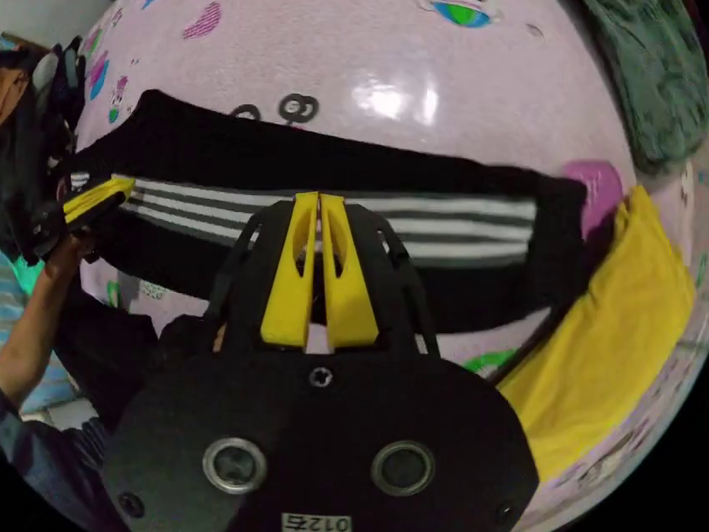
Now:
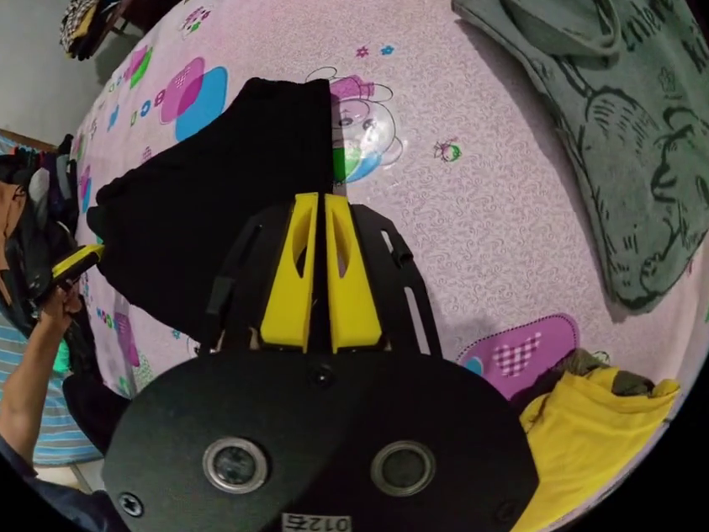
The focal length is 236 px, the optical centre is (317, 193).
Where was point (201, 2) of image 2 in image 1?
out of view
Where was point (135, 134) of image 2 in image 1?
out of view
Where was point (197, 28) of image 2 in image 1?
out of view
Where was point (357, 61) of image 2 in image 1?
out of view
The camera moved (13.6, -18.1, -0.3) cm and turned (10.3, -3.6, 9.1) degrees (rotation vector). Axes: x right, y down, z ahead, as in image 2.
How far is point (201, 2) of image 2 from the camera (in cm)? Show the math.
Same point in image 1: out of view, so can't triangulate
Depth by eye ≈ 49.5 cm
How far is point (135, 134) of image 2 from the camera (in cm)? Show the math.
Same point in image 1: out of view, so can't triangulate
Depth by eye ≈ 48.4 cm
